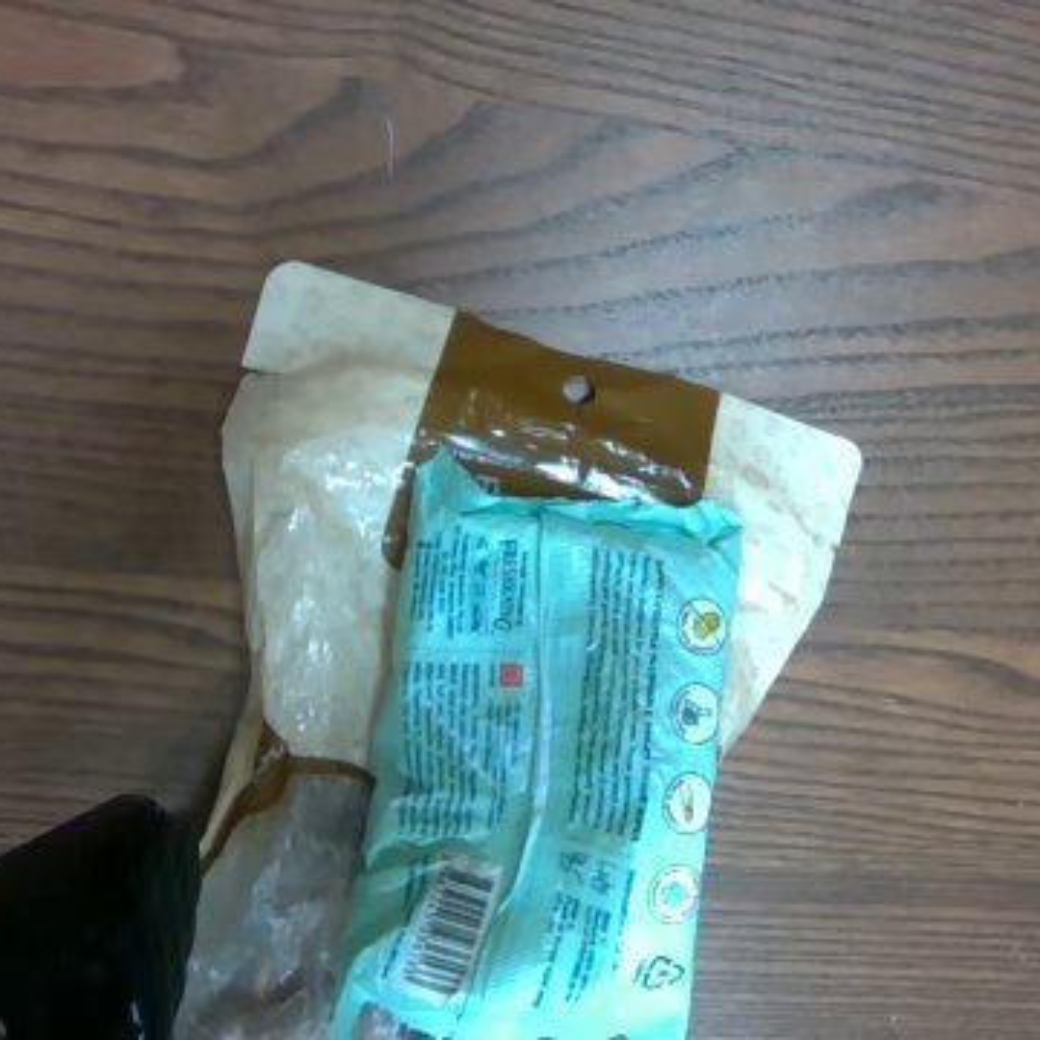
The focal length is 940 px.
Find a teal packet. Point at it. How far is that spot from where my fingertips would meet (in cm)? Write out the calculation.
Where the fingertips would meet: pixel (622, 855), depth ≈ 9.5 cm
Teal packet: pixel (524, 923), depth ≈ 19.8 cm
Forward = object depth - fingertip depth = 19.8 - 9.5 = 10.3 cm
Right of the fingertips ≈ -2.2 cm
Down from the fingertips ≈ 5.1 cm
Straight-line distance = √(forward² + right² + down²) = √(10.3² + (-2.2)² + 5.1²) = 11.7 cm
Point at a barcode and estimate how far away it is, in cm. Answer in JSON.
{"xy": [452, 911], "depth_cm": 19.7}
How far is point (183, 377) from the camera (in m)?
0.220
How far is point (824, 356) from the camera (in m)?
0.246
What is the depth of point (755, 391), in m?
0.244
